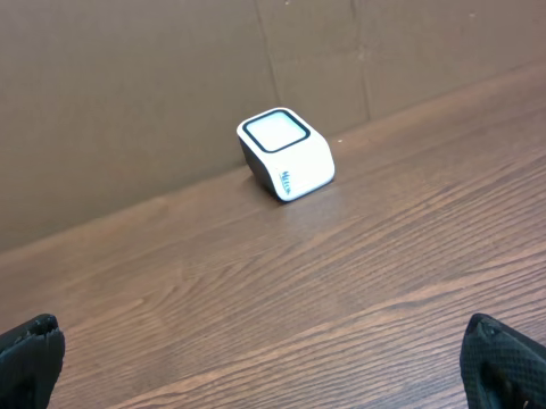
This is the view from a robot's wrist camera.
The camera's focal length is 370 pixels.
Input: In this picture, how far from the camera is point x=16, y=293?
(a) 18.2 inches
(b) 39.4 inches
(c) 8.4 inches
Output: (a) 18.2 inches
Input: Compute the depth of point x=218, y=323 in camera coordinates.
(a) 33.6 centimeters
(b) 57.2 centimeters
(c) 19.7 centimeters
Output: (a) 33.6 centimeters
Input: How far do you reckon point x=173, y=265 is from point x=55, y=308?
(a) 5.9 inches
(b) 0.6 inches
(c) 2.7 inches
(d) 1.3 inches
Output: (a) 5.9 inches
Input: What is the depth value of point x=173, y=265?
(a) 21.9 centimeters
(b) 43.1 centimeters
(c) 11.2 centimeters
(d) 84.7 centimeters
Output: (b) 43.1 centimeters
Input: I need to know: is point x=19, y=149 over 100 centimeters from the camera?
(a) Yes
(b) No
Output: (b) No
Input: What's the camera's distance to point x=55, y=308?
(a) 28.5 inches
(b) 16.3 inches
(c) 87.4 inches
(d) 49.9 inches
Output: (b) 16.3 inches
